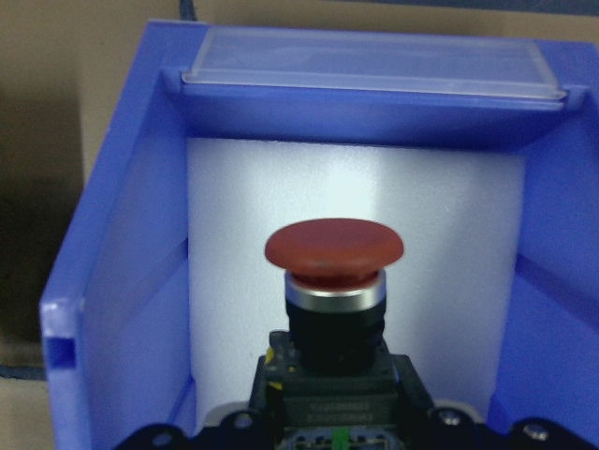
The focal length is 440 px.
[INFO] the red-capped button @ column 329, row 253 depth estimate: 0.123m.
